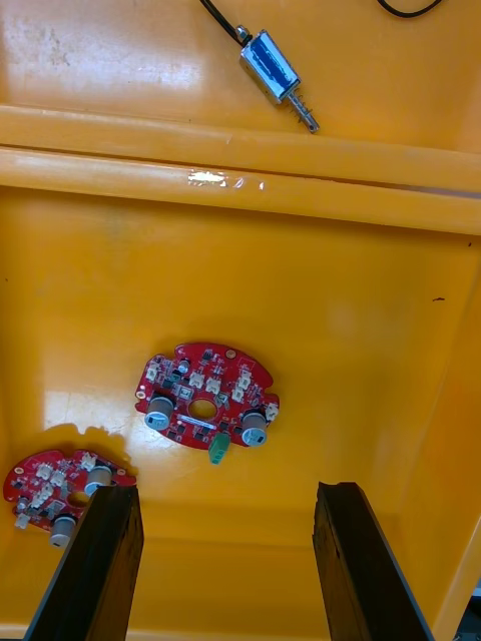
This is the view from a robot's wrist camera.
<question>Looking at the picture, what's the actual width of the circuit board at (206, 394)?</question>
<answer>86 millimeters wide.</answer>
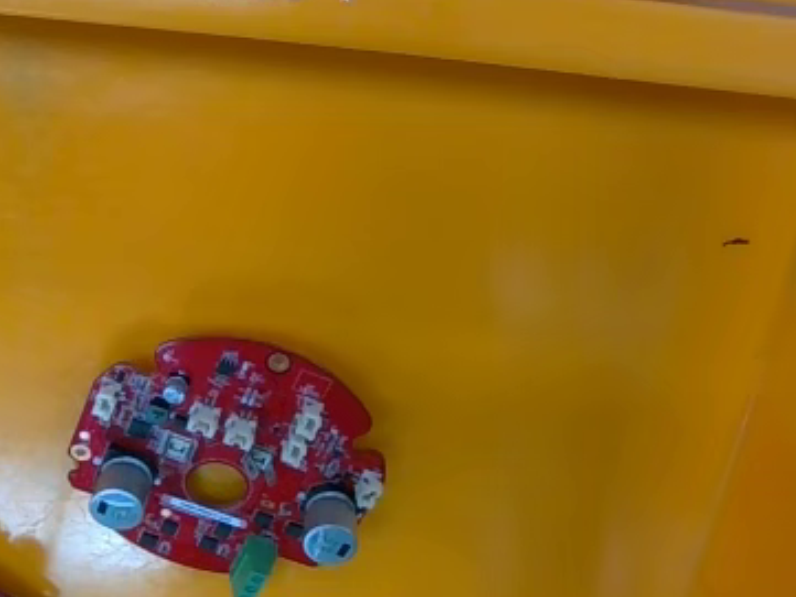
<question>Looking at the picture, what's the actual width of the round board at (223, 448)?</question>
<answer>86 millimeters wide.</answer>
